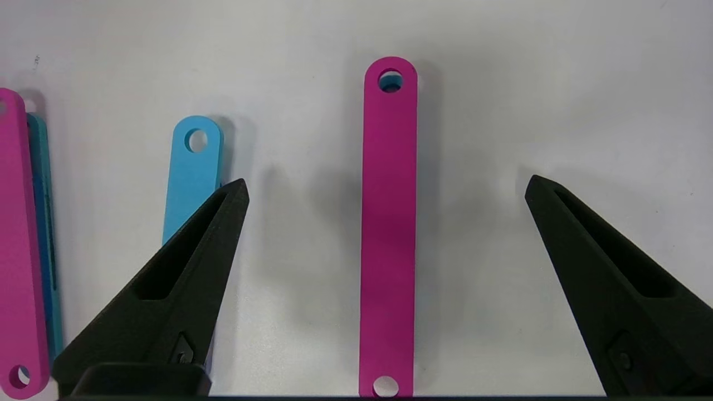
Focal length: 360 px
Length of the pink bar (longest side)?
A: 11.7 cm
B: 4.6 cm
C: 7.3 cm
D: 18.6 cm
A

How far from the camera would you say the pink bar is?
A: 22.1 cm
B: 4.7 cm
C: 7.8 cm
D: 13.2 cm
D

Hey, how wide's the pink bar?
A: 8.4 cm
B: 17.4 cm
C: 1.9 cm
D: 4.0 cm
C

